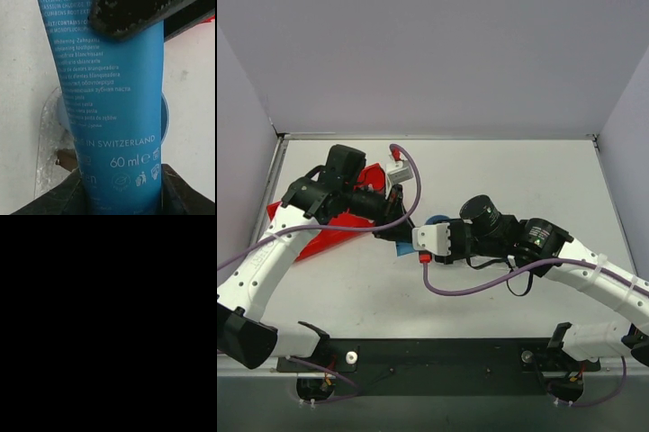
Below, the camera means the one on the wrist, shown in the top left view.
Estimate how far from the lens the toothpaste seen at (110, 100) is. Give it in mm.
93 mm.

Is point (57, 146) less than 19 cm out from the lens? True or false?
False.

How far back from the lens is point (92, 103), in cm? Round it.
9 cm.

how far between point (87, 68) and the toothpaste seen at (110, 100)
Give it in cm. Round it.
1 cm.

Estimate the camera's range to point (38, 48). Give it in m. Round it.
0.38 m.

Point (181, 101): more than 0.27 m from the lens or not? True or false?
True.

